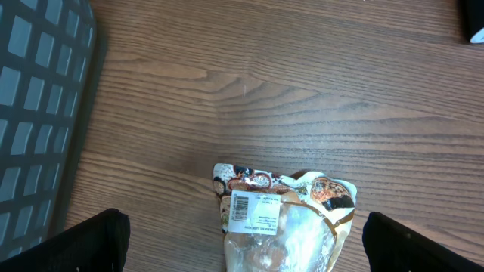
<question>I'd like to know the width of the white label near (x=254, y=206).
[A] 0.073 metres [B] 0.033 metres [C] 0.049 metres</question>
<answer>C</answer>
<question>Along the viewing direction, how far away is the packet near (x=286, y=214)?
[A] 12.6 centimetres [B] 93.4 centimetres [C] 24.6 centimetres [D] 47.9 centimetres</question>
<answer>C</answer>
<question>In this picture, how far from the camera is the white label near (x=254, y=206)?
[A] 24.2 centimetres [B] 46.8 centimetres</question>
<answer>A</answer>
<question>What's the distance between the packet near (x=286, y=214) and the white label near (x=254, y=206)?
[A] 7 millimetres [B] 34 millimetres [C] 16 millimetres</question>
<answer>B</answer>
